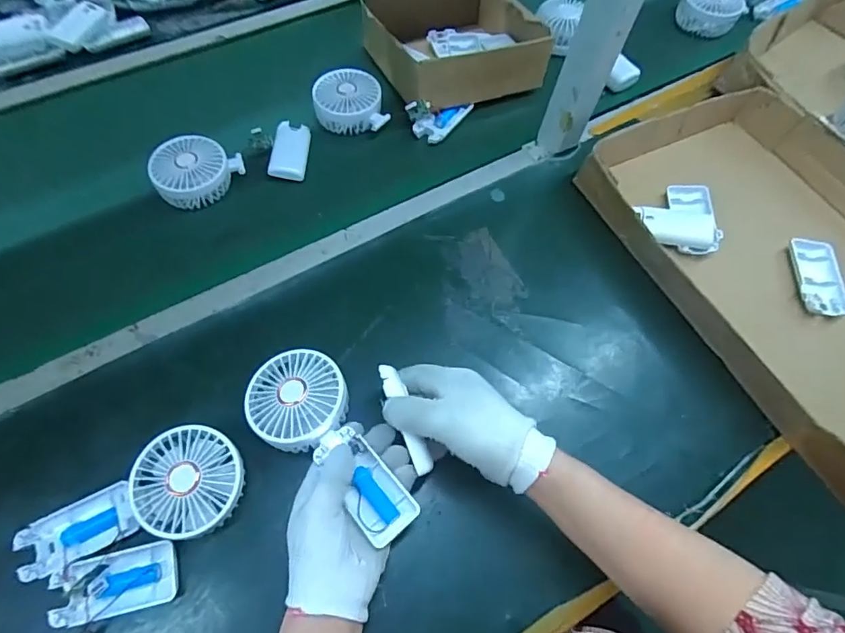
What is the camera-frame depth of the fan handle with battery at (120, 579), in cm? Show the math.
Edge pixels: (47, 612), (178, 579)
Actual span across the line of sight ≈ 10.8 cm
Span in pixels = √((178 − 47)² + (612 − 579)²) = 135 px
Focal length ≈ 500 px
Depth = focal length × actual span / span in pixels = 500 × 10.8 / 135 = 40.0 cm
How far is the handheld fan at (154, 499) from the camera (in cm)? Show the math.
Edge pixels: (23, 582), (230, 440)
Actual span across the line of sight ≈ 20.8 cm
Span in pixels = √((230 − 23)² + (582 − 440)²) = 251 px
Depth = focal length × actual span / span in pixels = 500 × 20.8 / 251 = 41.4 cm
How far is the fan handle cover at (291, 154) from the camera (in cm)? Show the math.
Edge pixels: (301, 124), (289, 180)
Actual span across the line of sight ≈ 7.3 cm
Span in pixels = √((301 − 289)² + (180 − 124)²) = 57 px
Depth = focal length × actual span / span in pixels = 500 × 7.3 / 57 = 64.0 cm
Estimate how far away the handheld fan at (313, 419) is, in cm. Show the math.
Edge pixels: (262, 365), (416, 518)
Actual span across the line of sight ≈ 18.6 cm
Span in pixels = √((416 − 262)² + (518 − 365)²) = 217 px
Depth = focal length × actual span / span in pixels = 500 × 18.6 / 217 = 42.9 cm
